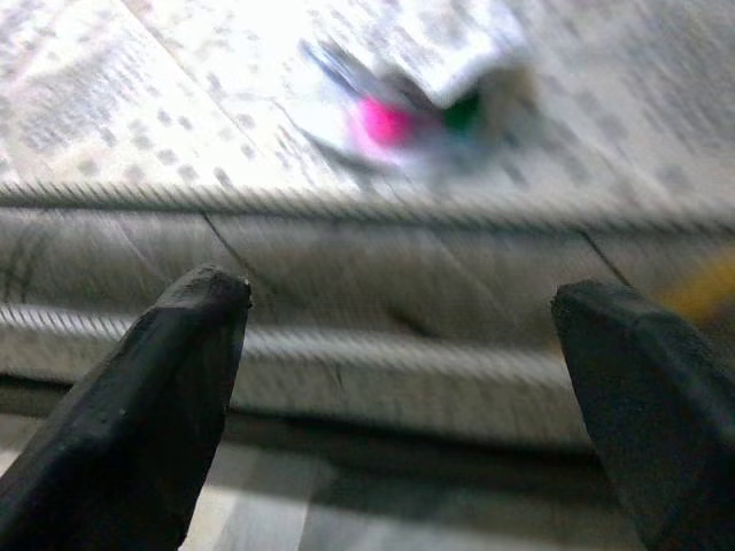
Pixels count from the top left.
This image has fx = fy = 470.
Q1. Check which of the spot at pixel (x=51, y=318) and the spot at pixel (x=714, y=271) is farther from the camera.
A1. The spot at pixel (x=51, y=318) is more distant.

Q2. Check which of the spot at pixel (x=46, y=80) and the spot at pixel (x=317, y=202) is farther from the camera.
A2. The spot at pixel (x=46, y=80) is more distant.

Q3. Report the depth value at the spot at pixel (x=253, y=258). A rough figure will do.
A3. Looks like 196 mm.

Q4. From this vantage point, how far off is the spot at pixel (x=379, y=176)? A rough figure will do.
A4. It's about 185 mm away.

Q5. How long would a straight line from the spot at pixel (x=317, y=202) to the spot at pixel (x=46, y=80) be? A rough figure will do.
A5. My estimate is 206 mm.

Q6. From the camera, how far is the spot at pixel (x=347, y=185)? A rough figure will do.
A6. It's roughly 186 mm from the lens.

